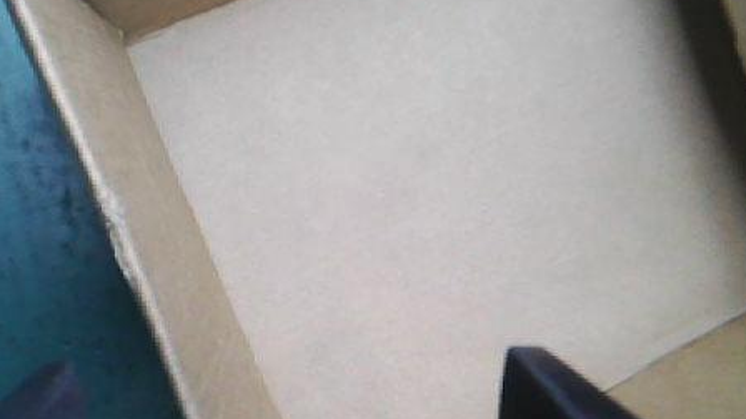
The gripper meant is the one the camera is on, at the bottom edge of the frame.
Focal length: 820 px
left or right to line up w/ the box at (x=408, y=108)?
right
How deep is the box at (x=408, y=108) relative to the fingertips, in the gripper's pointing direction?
~0.189 m
